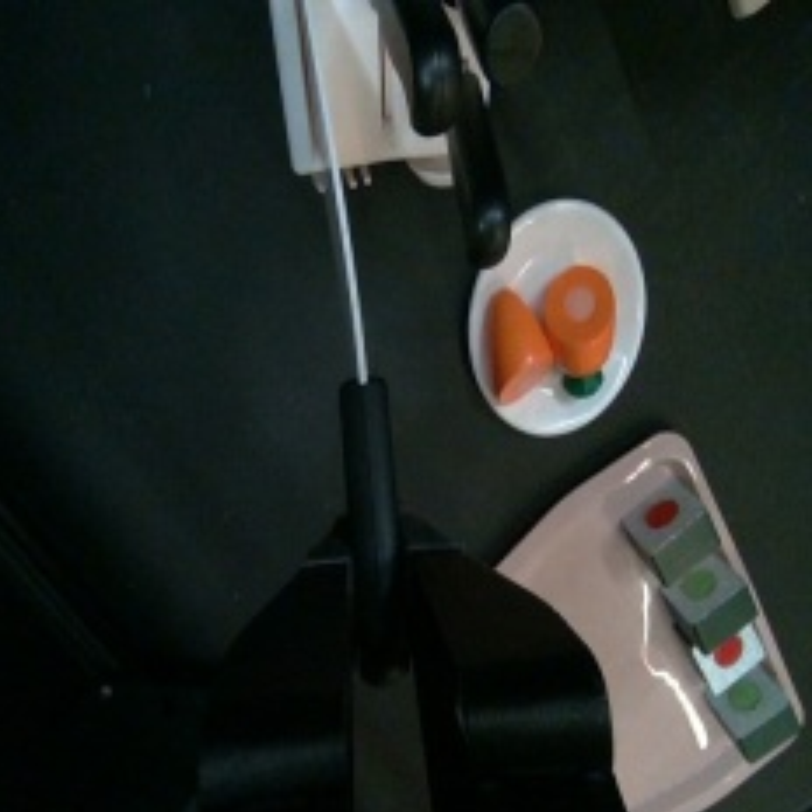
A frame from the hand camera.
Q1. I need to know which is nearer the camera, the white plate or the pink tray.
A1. the white plate

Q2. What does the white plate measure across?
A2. 3.8 inches

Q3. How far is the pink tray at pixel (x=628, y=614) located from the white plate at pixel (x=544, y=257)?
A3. 7.3 inches

